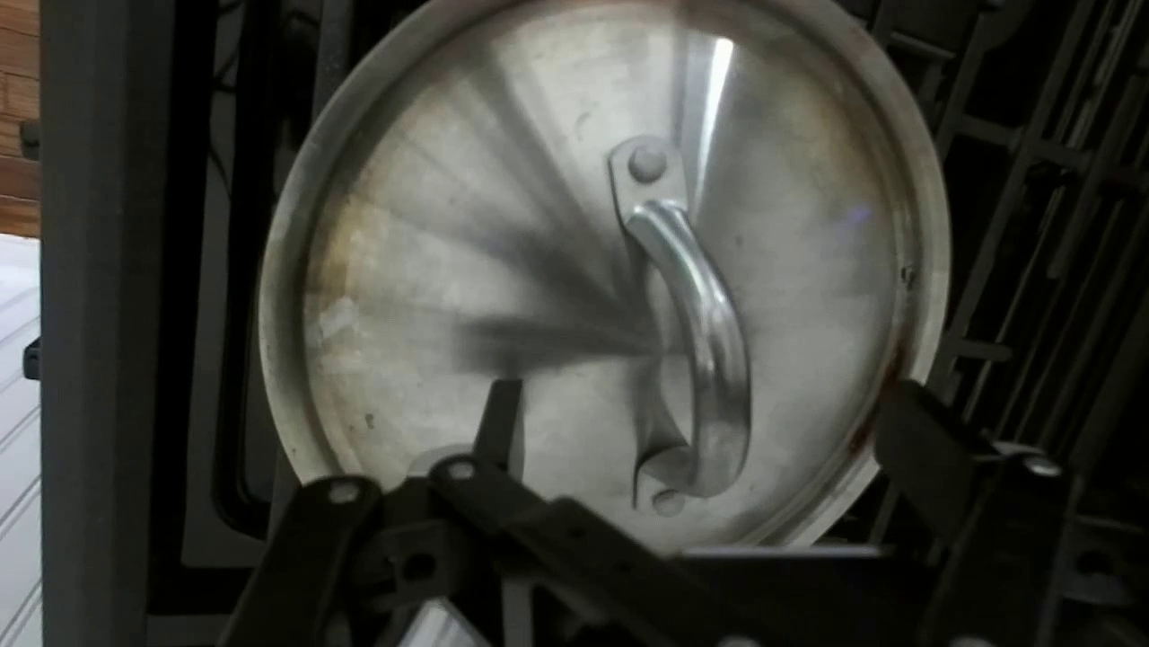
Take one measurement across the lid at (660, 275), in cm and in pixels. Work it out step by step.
True size: about 18.9 cm
Endpoints: (263, 275), (947, 275)
Apparent size = 947 - 263 = 684 px
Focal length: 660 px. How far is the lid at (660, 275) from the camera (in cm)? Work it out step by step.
Depth = focal length * true size / apparent size = 660 * 18.9 / 684 = 18.2 cm
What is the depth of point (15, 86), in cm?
95.1
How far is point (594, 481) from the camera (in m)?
0.185
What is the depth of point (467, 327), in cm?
17.6
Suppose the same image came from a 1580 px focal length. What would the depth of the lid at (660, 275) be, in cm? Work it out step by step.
Depth = focal length * true size / apparent size = 1580 * 18.9 / 684 = 43.7 cm
